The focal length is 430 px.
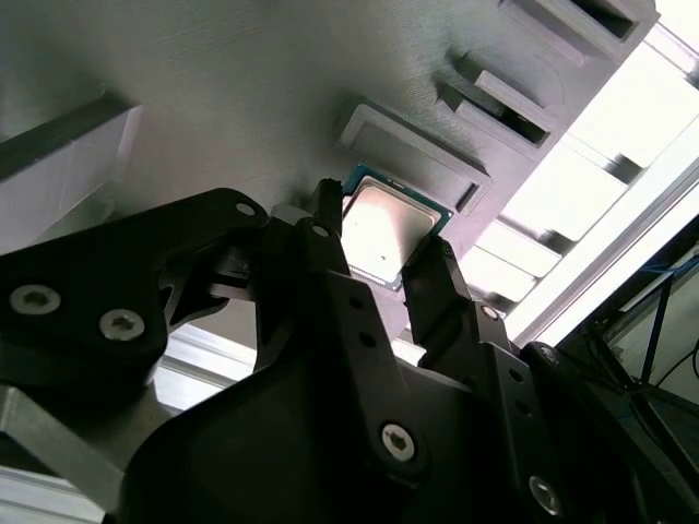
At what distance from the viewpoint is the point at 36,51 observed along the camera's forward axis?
5.76 inches

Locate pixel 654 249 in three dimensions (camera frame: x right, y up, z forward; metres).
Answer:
(0.140, 0.005, 0.196)

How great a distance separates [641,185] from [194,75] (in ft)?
0.601

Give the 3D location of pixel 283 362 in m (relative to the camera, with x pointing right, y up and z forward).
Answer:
(-0.012, -0.019, 0.078)

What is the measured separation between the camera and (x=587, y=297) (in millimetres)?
211

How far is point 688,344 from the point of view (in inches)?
46.90

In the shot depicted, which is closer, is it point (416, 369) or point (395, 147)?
point (416, 369)

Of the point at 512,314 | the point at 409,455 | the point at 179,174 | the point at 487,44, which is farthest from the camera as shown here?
the point at 512,314

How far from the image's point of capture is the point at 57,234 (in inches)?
7.30

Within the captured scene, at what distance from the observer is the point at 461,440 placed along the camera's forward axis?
0.252 feet

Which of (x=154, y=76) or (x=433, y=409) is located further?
(x=154, y=76)

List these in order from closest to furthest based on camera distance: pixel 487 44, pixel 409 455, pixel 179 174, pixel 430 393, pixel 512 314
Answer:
pixel 409 455
pixel 430 393
pixel 487 44
pixel 179 174
pixel 512 314

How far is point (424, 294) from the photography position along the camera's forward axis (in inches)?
5.79

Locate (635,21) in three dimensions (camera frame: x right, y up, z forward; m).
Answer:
(0.081, 0.068, 0.122)

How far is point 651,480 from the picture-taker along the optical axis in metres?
0.084

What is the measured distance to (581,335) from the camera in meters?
1.198

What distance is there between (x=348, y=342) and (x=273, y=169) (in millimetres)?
109

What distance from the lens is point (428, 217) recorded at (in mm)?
146

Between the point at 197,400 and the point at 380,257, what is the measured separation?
6.41 inches

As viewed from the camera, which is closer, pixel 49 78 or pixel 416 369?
pixel 416 369

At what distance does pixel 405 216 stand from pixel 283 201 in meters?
0.056

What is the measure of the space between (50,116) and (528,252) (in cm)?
20.3

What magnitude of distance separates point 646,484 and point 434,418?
4.4cm
